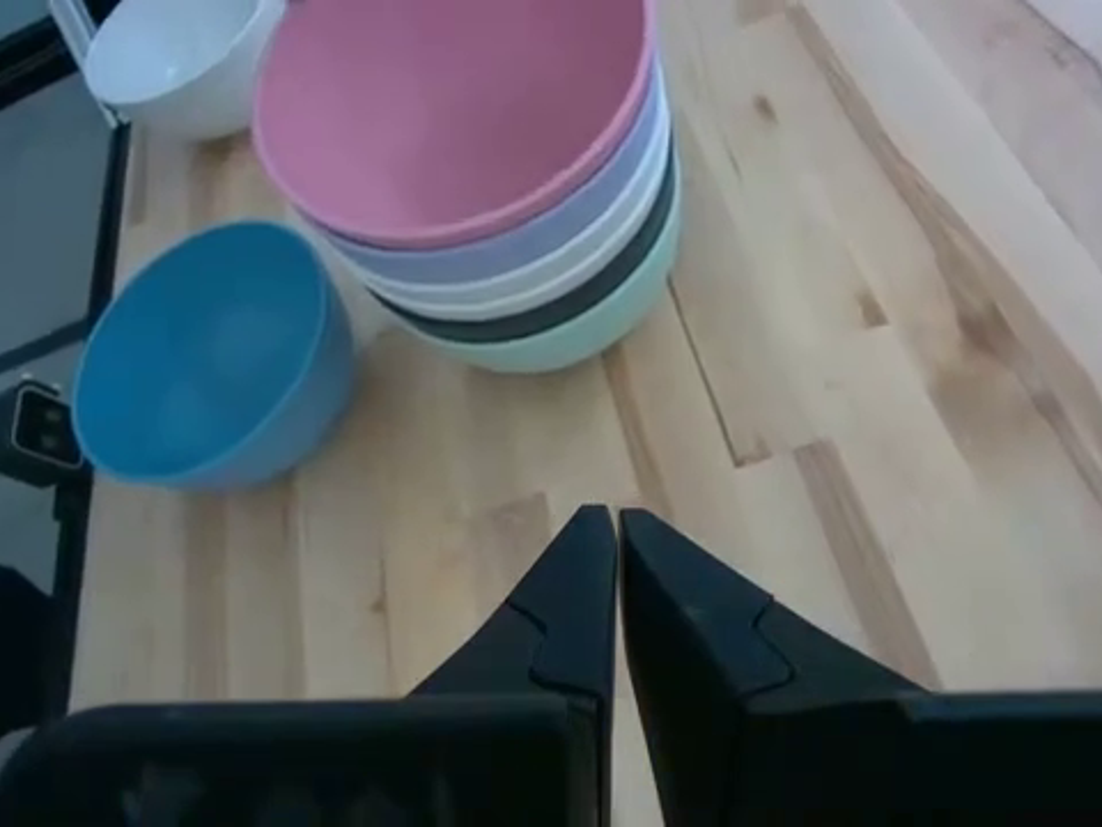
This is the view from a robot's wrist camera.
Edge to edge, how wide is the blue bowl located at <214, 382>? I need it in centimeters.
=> about 14.5 cm
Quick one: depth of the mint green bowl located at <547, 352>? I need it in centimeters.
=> about 31.8 cm
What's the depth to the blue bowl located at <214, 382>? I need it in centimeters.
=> about 42.8 cm
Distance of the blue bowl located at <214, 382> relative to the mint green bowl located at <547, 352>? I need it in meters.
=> about 0.223 m
